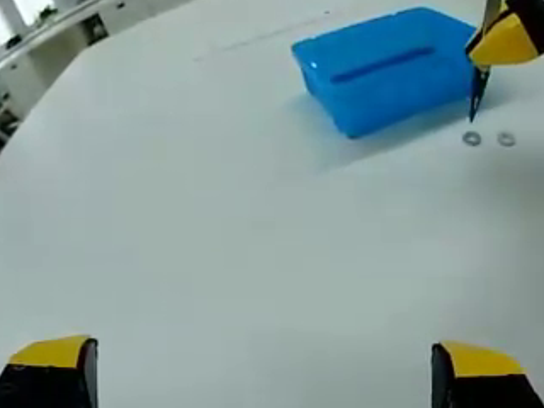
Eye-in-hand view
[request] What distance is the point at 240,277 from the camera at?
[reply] around 23.1cm
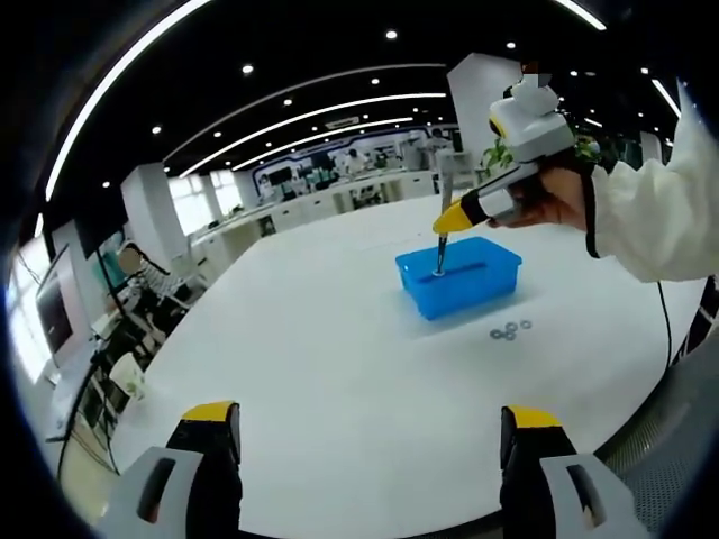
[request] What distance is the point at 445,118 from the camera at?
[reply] around 451.9cm
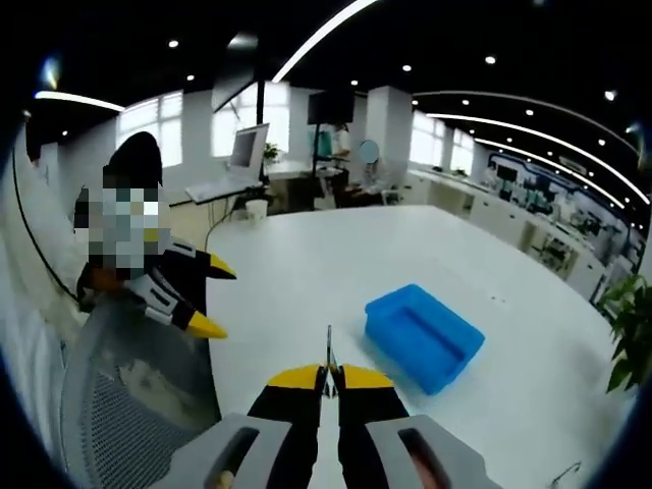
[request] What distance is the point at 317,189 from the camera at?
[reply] around 230.1cm
